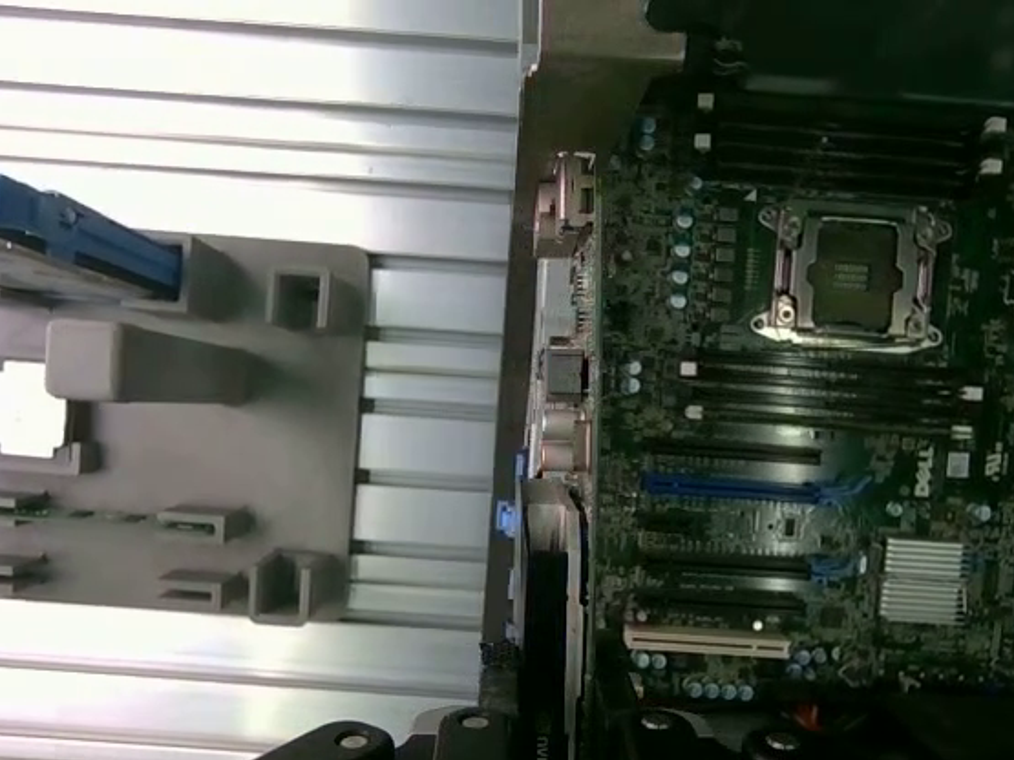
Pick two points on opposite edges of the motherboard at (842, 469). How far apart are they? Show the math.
Real span: about 30.9 cm
Edge pixels: (842, 106), (842, 687)
Span in pixels = 687 - 106 = 581 px
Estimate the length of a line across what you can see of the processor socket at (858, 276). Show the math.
Real span: about 8.5 cm
Edge pixels: (774, 270), (933, 283)
Span in pixels = sqrt((933 - 774)^2 + (283 - 270)^2) = 160 px
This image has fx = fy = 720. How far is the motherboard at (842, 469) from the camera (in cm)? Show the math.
Distance from the camera = focal length * real span / span in pixels = 720 * 30.9 / 581 = 38.3 cm
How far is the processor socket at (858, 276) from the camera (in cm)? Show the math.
Distance from the camera = focal length * real span / span in pixels = 720 * 8.5 / 160 = 38.2 cm
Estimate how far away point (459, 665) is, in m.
0.409
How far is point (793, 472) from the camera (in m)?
0.383
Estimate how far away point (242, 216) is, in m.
0.397
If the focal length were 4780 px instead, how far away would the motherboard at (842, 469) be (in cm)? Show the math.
Distance from the camera = focal length * real span / span in pixels = 4780 * 30.9 / 581 = 254.2 cm
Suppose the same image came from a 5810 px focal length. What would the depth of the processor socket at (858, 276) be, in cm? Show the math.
Distance from the camera = focal length * real span / span in pixels = 5810 * 8.5 / 160 = 308.7 cm
